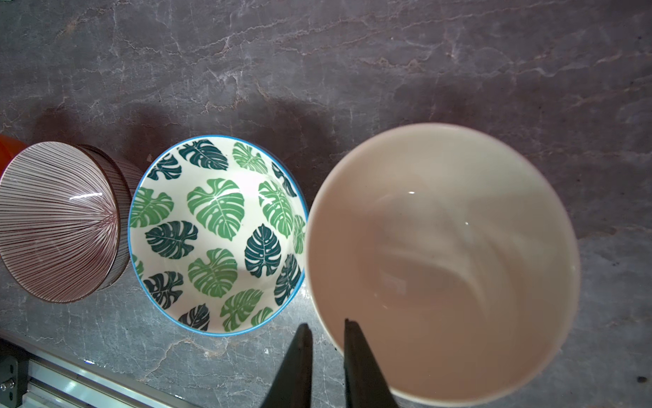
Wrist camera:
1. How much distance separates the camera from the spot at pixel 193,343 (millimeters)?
Around 246 millimeters.
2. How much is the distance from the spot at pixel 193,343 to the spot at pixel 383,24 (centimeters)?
It comes to 32.9 centimeters.
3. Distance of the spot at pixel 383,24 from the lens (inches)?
Depth: 7.4 inches.
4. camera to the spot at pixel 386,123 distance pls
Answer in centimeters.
19.1 centimeters or so.
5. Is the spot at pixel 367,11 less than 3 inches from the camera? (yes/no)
no
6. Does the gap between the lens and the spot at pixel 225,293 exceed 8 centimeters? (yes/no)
yes
